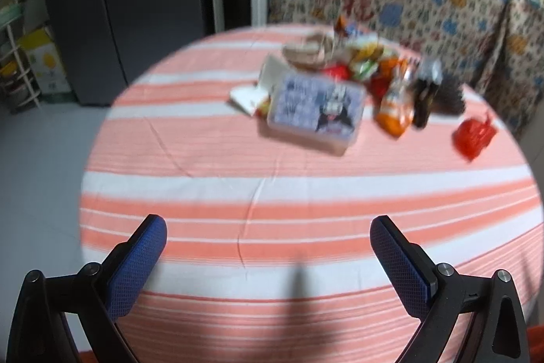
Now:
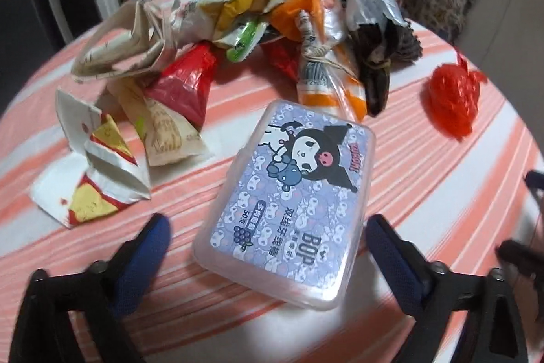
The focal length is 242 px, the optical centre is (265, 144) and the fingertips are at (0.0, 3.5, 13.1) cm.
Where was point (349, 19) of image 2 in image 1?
[415, 74]
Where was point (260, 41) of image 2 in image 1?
[372, 75]
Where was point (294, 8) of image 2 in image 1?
[393, 64]
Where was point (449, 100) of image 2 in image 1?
[464, 134]
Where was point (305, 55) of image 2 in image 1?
[391, 86]
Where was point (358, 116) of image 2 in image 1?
[407, 124]
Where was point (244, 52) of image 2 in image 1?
[363, 76]
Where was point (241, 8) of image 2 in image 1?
[367, 54]
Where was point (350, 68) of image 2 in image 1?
[410, 99]
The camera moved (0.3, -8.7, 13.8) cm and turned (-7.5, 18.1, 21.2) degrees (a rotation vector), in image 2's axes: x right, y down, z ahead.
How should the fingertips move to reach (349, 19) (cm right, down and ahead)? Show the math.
Same point in image 1: (415, 74)
Lens distortion: too large to triangulate
Depth ≈ 12.4 cm
Right of the camera ≈ 5.0 cm
Down from the camera ≈ -7.4 cm
From the fingertips = (right, down, depth) - fingertips = (5.0, -7.4, 12.4) - (0.0, 3.5, 13.1) = (5.0, -10.9, -0.7) cm
Between the fingers? no
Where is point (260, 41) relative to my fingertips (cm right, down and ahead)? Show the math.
Same point in image 1: (372, 75)
Lens distortion: too large to triangulate
Depth ≈ 16.3 cm
Right of the camera ≈ -0.4 cm
Down from the camera ≈ -7.4 cm
From the fingertips = (right, down, depth) - fingertips = (-0.4, -7.4, 16.3) - (0.0, 3.5, 13.1) = (-0.4, -10.9, 3.2) cm
Between the fingers? no
